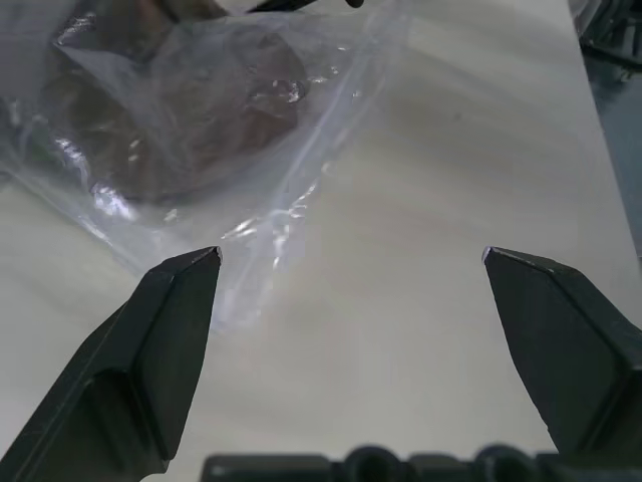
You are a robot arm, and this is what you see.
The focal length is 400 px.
<question>What is the true 3D distance from point (567, 411) to point (177, 318)? Measure in inches.</question>
<answer>About 2.8 inches</answer>
<question>what depth is point (198, 257) at
Measure in inches.</question>
<answer>About 3.5 inches</answer>
<question>Tell me: point (567, 382) or point (593, 127), which is nearer the camera?</question>
<answer>Point (567, 382)</answer>
